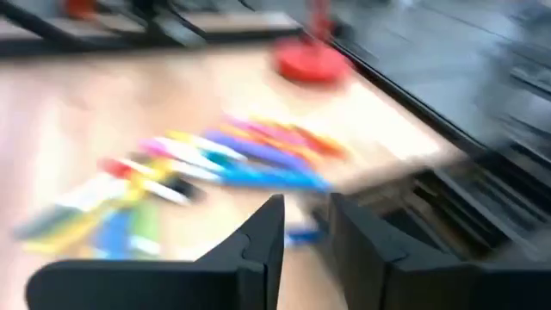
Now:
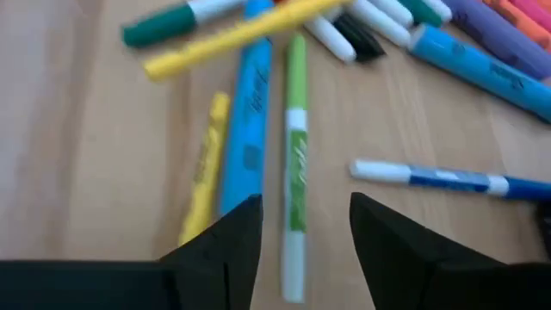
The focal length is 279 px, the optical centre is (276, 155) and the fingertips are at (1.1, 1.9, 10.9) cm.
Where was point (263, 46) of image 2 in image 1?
[127, 215]
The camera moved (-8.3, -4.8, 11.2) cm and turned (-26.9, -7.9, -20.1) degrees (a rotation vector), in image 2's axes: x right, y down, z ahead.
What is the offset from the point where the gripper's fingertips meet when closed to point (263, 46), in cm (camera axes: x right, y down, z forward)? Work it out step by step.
Match in image 1: (127, 215)
Lens distortion: small
With the camera's turn undone = (127, 215) rotated by (26.9, 7.9, 20.1) degrees = (179, 36)
Disparity in x = 179 − 263 = -84 px
Pixels from centre = 179 − 276 = -97 px
Depth = (focal length × move right − pixels from centre × move ahead) / disparity = (279 × (-8.3) − (-97) × 11.2) / (-84) = (-2315.7 − (-1086.4)) / (-84) = -1229.3 / (-84) = 14.6 cm
Right of the camera = (x − centre x) × depth / focal length = (263 − 276) × 14.6 / 279 = -0.7 cm
Down from the camera = (y − centre y) × depth / focal length = (46 − 155) × 14.6 / 279 = -5.7 cm
From the fingertips = (right, down, depth) − fingertips = (-0.7, -5.7, 14.6) − (1.1, 1.9, 10.9) = (-1.8, -7.6, 3.7) cm
Is that point where the fingertips would close? no
